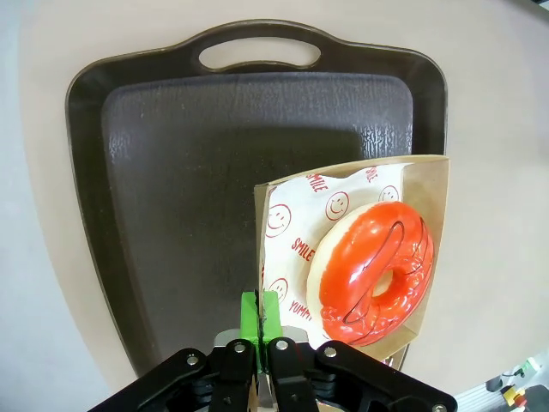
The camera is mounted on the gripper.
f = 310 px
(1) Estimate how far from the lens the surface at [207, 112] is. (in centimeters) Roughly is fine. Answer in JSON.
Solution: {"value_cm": 22}
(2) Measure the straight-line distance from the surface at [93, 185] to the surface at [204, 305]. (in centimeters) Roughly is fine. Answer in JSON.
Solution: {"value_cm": 15}
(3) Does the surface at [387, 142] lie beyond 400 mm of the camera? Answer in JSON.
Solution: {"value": false}
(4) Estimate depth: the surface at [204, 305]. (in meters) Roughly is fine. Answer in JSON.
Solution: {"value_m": 0.28}
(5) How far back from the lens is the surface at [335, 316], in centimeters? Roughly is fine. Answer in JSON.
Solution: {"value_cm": 16}
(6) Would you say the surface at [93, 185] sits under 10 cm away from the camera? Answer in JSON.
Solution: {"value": false}
